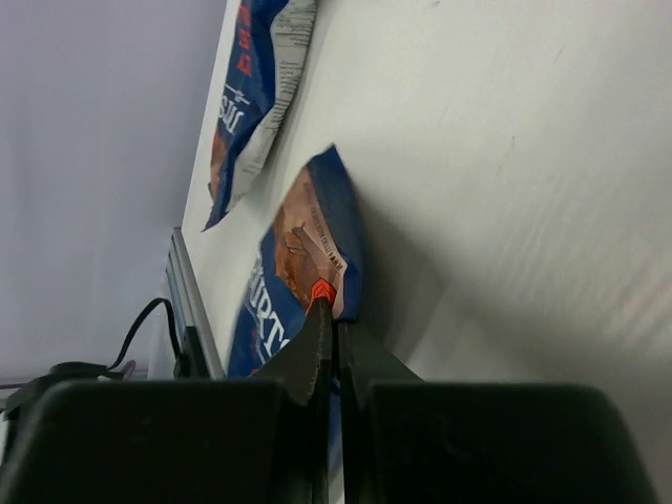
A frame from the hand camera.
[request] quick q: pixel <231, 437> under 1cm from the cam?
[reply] nope
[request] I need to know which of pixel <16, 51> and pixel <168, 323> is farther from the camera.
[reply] pixel <168, 323>
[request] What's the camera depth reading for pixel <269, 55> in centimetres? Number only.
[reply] 25.3
